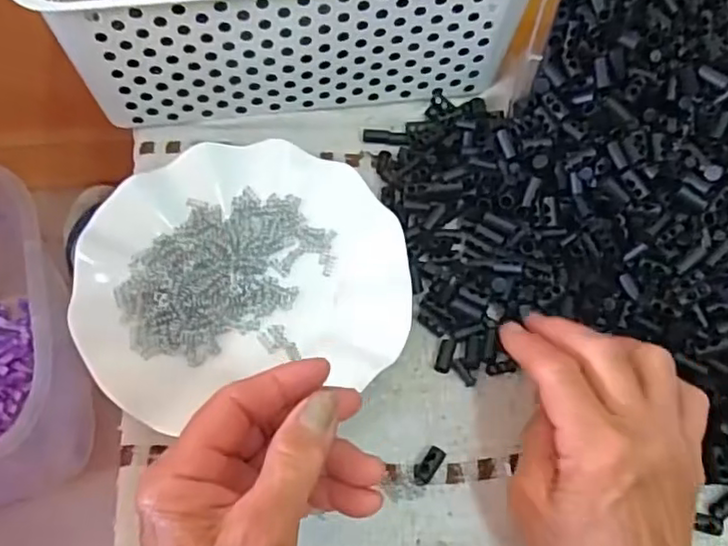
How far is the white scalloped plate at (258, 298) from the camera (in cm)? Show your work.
Edge pixels: (71, 292), (411, 292)
Actual size ≈ 19.8 cm
Apparent size = 411 - 71 = 340 px
Focal length ≈ 640 px
Depth = focal length · actual size / apparent size = 640 · 19.8 / 340 = 37.3 cm
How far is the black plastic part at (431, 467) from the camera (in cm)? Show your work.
Edge pixels: (439, 447), (415, 483)
Actual size ≈ 2.3 cm
Apparent size = √((439 - 415)² + (483 - 447)²) = 43 px
Depth = focal length · actual size / apparent size = 640 · 2.3 / 43 = 34.2 cm
